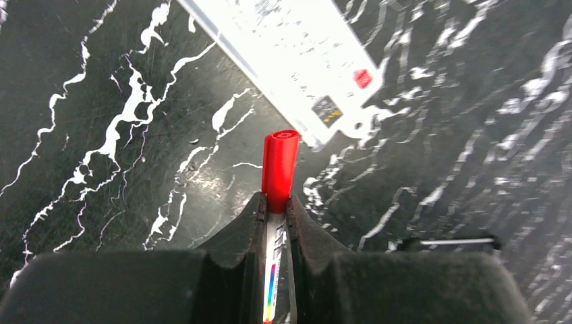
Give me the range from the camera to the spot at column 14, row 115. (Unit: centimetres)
Approximately 18.0 cm.

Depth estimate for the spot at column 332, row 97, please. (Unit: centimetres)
The depth is 23.7 cm.

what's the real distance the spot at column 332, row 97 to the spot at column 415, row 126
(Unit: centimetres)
Approximately 9.6 cm.

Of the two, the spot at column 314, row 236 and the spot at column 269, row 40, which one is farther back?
The spot at column 269, row 40, by depth.

